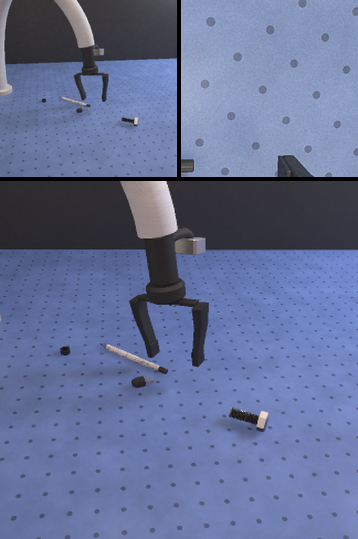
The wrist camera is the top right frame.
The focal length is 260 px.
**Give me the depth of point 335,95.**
0.214m

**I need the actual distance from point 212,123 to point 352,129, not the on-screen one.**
0.113m

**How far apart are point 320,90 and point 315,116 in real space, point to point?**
0.020m

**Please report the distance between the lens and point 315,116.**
0.210m

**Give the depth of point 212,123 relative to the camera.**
0.183m

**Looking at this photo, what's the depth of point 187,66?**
0.175m

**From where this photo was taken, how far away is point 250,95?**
0.191m

